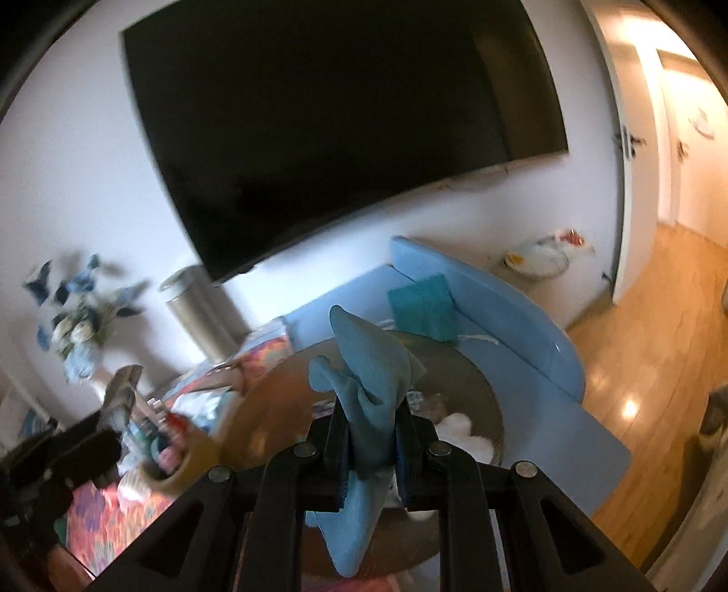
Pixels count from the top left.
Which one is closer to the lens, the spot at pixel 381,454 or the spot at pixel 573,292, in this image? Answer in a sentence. The spot at pixel 381,454 is closer to the camera.
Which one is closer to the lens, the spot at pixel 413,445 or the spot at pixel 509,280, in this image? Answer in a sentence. The spot at pixel 413,445 is closer to the camera.
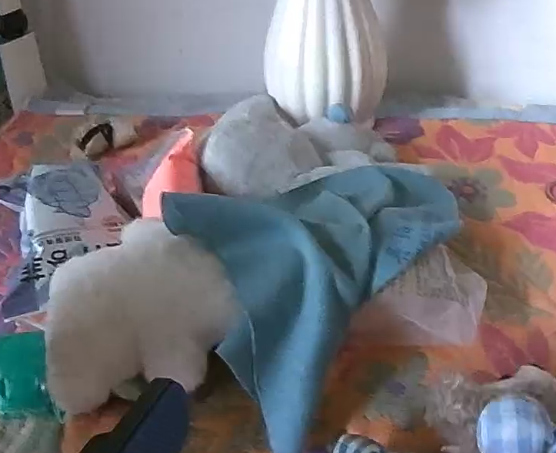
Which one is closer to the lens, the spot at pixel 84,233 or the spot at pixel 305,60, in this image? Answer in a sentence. The spot at pixel 84,233 is closer to the camera.
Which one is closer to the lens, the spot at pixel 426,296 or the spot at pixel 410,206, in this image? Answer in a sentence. The spot at pixel 426,296 is closer to the camera.
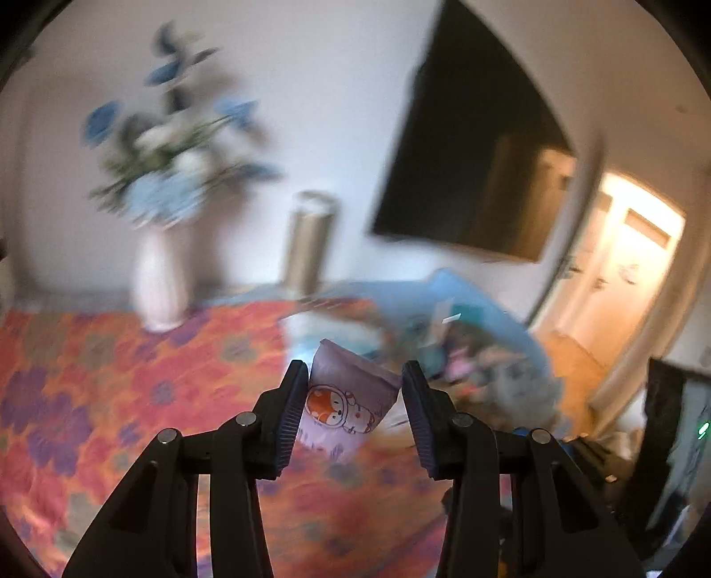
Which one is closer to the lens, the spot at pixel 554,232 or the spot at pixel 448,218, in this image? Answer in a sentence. The spot at pixel 448,218 is closer to the camera.
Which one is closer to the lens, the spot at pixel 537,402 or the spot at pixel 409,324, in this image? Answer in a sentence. The spot at pixel 537,402 is closer to the camera.
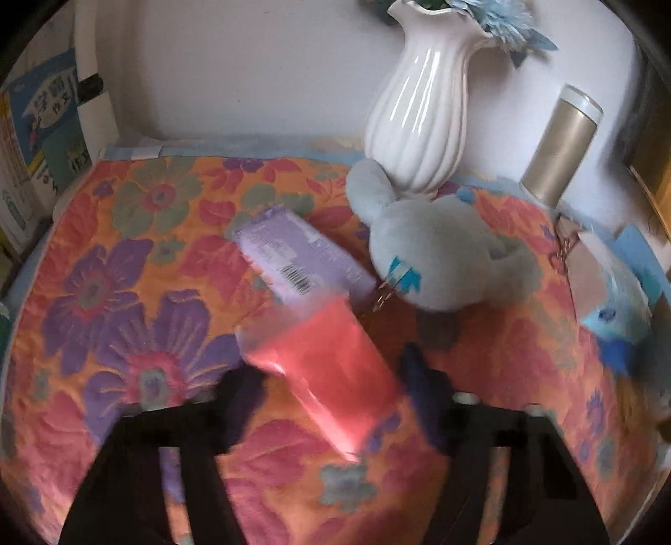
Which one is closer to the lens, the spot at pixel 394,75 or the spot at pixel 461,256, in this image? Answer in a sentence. The spot at pixel 461,256 is closer to the camera.
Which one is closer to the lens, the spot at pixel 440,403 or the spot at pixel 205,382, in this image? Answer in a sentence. The spot at pixel 440,403 is closer to the camera.
